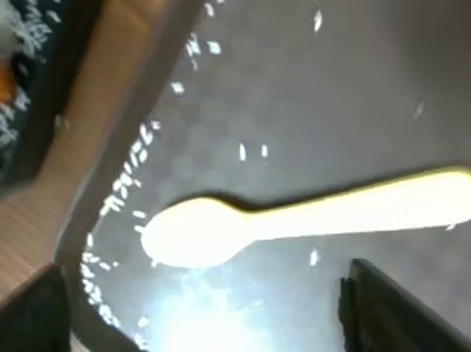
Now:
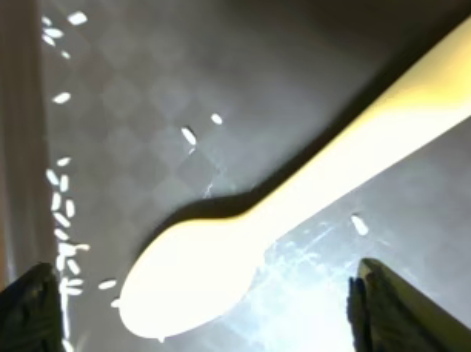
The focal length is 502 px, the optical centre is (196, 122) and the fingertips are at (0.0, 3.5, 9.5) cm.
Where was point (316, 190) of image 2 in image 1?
[296, 223]
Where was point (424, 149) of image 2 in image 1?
[372, 233]
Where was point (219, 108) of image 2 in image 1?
[267, 146]
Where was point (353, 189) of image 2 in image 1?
[321, 235]
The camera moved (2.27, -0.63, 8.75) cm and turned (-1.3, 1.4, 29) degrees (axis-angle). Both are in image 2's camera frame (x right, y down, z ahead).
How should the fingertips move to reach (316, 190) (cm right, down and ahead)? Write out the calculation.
Match in image 1: (296, 223)
Lens distortion: small
Corrected for the turn = (296, 223) rotated by (1.3, -1.4, -29) degrees = (317, 154)
Shift in y = 154 - 190 = -36 px
Pixels from centre = 154 - 122 = 32 px
Depth = (focal length * move down - pixels from centre * move ahead) / shift = (502 * (-0.63) - 32 * 8.75) / (-36) = (-316.26 - 280) / (-36) = -596.26 / (-36) = 16.6 cm
Right of the camera = (x - centre x) * depth / focal length = (316 - 196) * 16.6 / 502 = 4.0 cm
Down from the camera = (y - centre y) * depth / focal length = (190 - 122) * 16.6 / 502 = 2.2 cm
Offset = (right, down, depth) - fingertips = (4.0, 2.2, 16.6) - (0.0, 3.5, 9.5) = (4.0, -1.3, 7.1) cm
Is that point where the fingertips would close? no
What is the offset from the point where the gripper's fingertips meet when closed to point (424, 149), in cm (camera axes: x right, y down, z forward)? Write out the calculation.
Match in image 1: (372, 233)
Lens distortion: small
Corrected for the turn = (372, 233) rotated by (1.3, -1.4, -29) degrees = (387, 126)
Shift in x = 387 - 424 = -37 px
Pixels from centre = 387 - 196 = 191 px
Depth = (focal length * move right - pixels from centre * move ahead) / shift = (502 * 2.27 - 191 * 8.75) / (-37) = (1139.54 - 1671.25) / (-37) = -531.71 / (-37) = 14.4 cm
Right of the camera = (x - centre x) * depth / focal length = (424 - 196) * 14.4 / 502 = 6.5 cm
Down from the camera = (y - centre y) * depth / focal length = (149 - 122) * 14.4 / 502 = 0.8 cm
Offset = (right, down, depth) - fingertips = (6.5, 0.8, 14.4) - (0.0, 3.5, 9.5) = (6.5, -2.7, 4.9) cm
Is that point where the fingertips would close? no
